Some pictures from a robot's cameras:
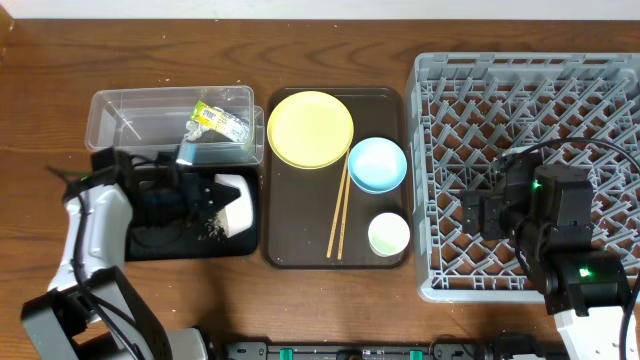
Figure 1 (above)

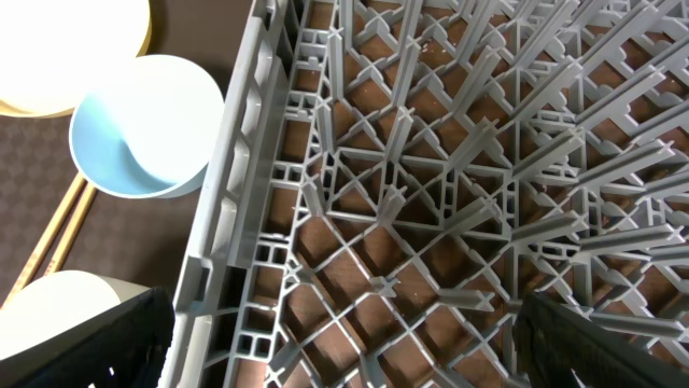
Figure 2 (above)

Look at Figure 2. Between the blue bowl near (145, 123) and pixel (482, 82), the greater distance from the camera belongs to the blue bowl near (145, 123).
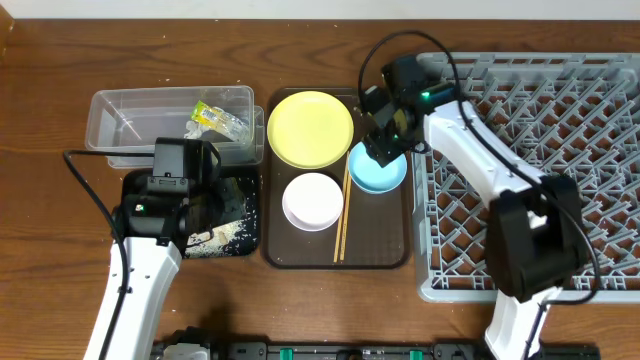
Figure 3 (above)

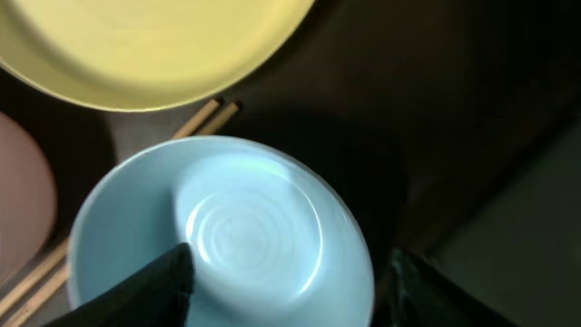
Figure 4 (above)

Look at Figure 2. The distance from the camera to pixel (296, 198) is 296 mm.
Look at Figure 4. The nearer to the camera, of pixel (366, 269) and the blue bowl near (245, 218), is pixel (366, 269).
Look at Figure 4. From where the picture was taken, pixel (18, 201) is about 162 mm away.
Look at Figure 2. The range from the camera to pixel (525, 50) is 306 mm.
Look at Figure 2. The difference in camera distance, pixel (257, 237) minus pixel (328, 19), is -69 mm.
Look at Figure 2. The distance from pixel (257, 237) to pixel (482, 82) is 208 mm.
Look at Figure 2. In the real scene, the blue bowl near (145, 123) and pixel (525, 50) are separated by 340 mm, point to point.
